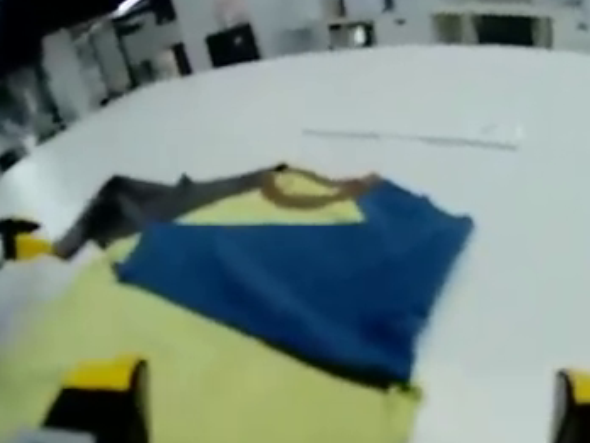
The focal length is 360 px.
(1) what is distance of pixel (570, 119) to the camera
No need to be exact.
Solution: 355 millimeters
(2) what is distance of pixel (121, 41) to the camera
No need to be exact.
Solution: 5002 millimeters
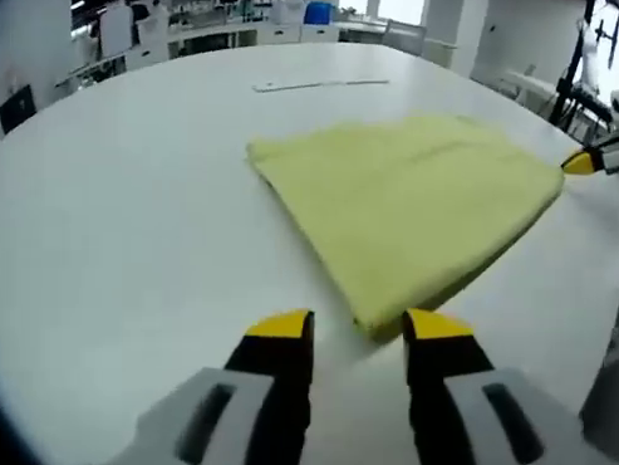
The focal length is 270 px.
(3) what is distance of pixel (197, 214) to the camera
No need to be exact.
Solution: 209 millimeters
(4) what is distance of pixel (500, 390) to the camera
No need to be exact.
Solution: 51 millimeters
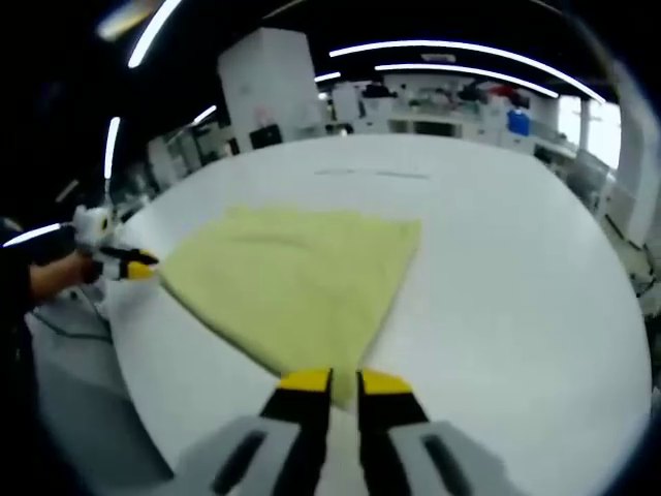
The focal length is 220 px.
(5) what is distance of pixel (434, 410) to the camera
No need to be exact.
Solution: 111 millimeters
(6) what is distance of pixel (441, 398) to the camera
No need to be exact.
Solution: 116 millimeters
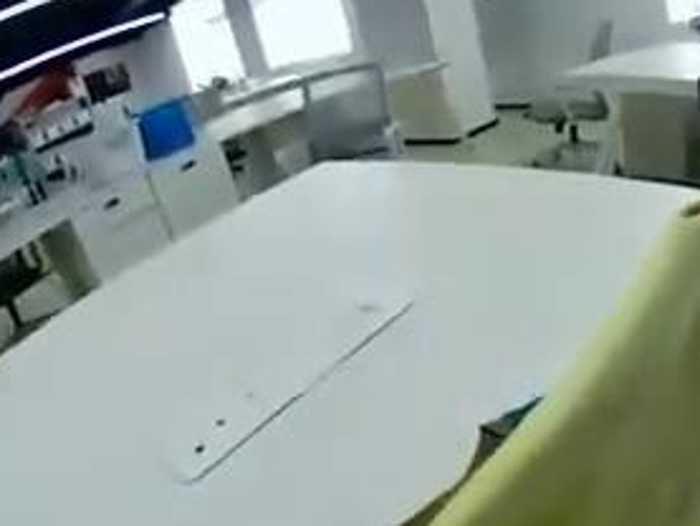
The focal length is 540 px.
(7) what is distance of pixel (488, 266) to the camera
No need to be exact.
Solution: 600 millimeters
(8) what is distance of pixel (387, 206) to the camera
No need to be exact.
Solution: 872 millimeters
